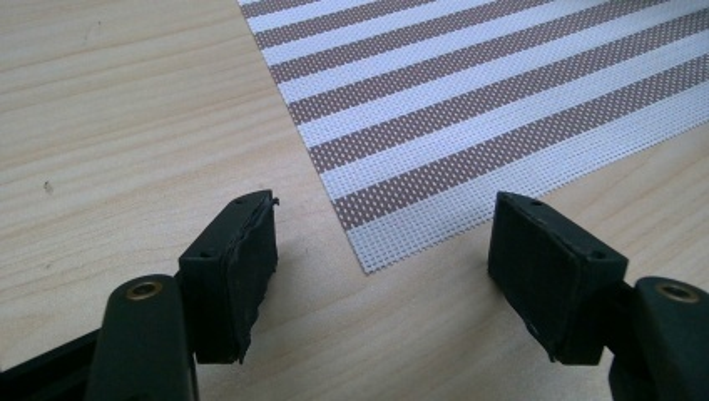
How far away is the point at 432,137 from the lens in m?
0.130

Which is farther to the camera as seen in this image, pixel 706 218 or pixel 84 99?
pixel 84 99

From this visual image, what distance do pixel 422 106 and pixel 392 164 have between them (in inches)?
1.17

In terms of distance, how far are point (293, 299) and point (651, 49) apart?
7.07 inches

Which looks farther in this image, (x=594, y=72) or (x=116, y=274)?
(x=594, y=72)

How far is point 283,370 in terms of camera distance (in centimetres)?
9.3

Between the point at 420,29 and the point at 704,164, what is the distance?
11.7cm

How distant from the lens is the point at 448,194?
4.66 inches

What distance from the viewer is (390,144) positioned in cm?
12.8

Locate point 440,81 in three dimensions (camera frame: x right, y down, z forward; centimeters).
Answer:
(3.4, -4.8, 14.4)

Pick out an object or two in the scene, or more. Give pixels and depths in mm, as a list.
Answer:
- table (126, 107): 137 mm

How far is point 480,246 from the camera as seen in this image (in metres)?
0.110

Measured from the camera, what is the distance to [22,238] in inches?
4.35

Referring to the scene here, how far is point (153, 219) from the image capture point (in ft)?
0.374

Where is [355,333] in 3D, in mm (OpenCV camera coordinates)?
(0, 36, 98)

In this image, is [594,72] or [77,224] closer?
[77,224]

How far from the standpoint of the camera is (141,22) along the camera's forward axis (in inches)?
6.38

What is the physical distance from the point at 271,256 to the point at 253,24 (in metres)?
0.119
